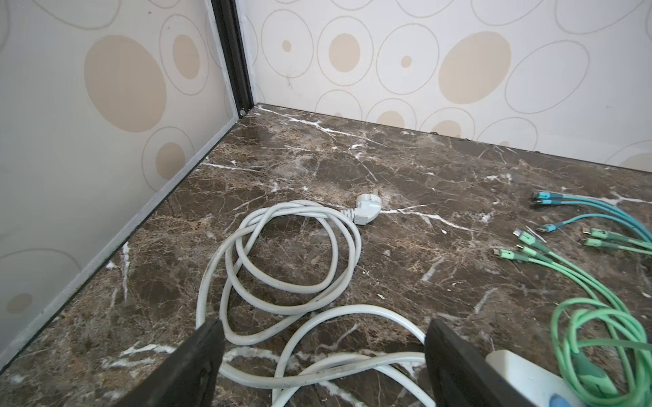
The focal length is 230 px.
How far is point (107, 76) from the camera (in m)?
0.267
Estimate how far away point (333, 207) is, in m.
0.305
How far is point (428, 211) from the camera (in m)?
0.307
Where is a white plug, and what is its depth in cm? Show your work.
Location: (367, 209)
Endpoints: (356, 199), (374, 219)
Span in the image = √((374 - 356)² + (219 - 199)²) = 27 px
True span ≈ 3.1 cm
Distance = focal length × true span / span in the image = 230 × 3.1 / 27 = 26.4 cm
